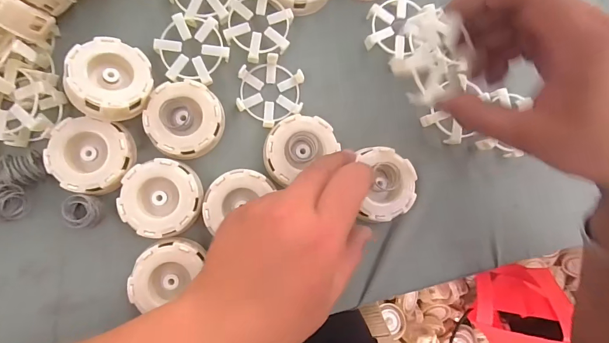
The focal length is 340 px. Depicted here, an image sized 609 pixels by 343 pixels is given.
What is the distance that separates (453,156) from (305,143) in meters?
0.138

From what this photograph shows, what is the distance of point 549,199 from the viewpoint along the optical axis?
0.329 m

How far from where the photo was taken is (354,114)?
310mm

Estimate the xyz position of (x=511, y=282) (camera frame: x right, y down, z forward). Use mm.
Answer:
(386, 207, 688)

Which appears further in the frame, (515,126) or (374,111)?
(374,111)

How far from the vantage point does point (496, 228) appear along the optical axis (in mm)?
323

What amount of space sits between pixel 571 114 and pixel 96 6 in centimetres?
34.4

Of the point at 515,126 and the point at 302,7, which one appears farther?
the point at 302,7

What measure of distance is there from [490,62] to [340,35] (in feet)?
0.407

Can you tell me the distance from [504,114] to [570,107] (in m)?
0.030

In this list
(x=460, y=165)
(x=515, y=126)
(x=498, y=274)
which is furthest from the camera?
(x=498, y=274)

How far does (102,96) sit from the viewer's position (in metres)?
0.240

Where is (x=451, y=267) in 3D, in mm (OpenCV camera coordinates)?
(129, 85, 320)

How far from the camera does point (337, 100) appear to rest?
30.8cm

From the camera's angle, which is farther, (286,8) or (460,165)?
(460,165)

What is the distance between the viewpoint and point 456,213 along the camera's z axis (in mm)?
321

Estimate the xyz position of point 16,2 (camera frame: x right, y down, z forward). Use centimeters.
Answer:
(-19.2, -11.3, 21.2)

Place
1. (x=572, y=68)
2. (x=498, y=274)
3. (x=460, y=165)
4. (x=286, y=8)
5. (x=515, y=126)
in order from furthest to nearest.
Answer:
(x=498, y=274) > (x=460, y=165) > (x=286, y=8) > (x=515, y=126) > (x=572, y=68)

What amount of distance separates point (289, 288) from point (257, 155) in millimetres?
134

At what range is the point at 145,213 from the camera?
0.261 meters

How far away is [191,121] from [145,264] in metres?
0.116

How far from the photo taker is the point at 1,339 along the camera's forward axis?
256 mm

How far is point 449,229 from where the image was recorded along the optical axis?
1.054ft
